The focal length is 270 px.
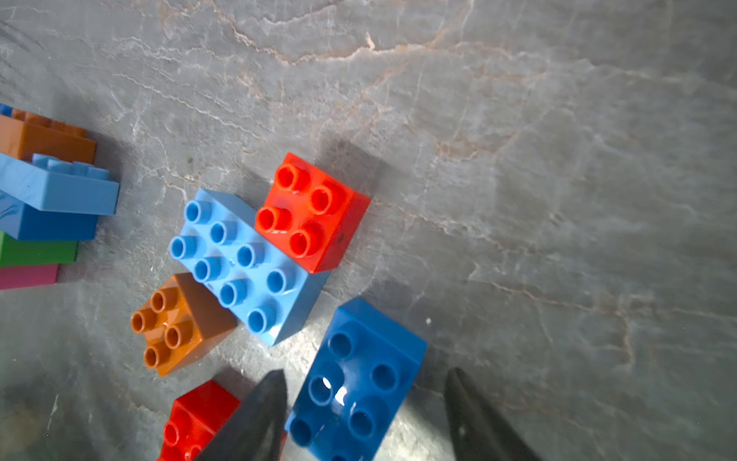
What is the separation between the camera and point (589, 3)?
0.088 meters

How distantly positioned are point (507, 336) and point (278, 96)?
0.133 meters

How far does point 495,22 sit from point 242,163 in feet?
0.393

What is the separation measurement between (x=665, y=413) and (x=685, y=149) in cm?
7.1

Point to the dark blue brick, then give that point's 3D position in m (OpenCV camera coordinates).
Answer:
[374,347], at (0.002, 0.034, 0.086)

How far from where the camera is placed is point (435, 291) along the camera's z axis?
10.1 centimetres

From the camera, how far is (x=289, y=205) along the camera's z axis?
0.102m

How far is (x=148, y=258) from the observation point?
15.3 cm

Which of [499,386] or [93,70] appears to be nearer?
[499,386]

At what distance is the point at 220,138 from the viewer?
0.138 meters

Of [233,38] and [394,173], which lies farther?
[233,38]

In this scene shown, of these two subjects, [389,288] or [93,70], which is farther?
[93,70]

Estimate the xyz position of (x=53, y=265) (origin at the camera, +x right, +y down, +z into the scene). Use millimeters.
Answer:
(-212, 22, 179)

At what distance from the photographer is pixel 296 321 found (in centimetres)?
11.2

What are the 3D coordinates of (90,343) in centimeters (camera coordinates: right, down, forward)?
(-17.6, 6.6, 16.9)

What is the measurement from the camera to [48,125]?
0.512 feet

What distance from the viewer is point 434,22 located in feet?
0.341

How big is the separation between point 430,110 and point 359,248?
0.057m
